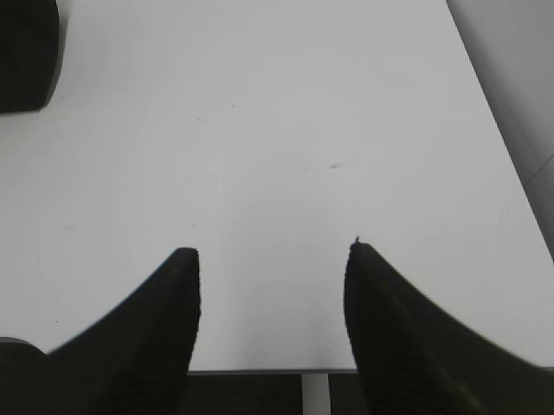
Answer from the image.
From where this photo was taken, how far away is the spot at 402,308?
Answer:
~3.4 inches
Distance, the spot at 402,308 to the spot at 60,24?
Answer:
~14.9 inches
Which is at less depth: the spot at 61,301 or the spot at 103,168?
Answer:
the spot at 61,301
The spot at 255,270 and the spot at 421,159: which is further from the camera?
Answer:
the spot at 421,159
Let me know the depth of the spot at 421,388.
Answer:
~2.7 inches
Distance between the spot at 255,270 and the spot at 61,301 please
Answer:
~4.4 inches
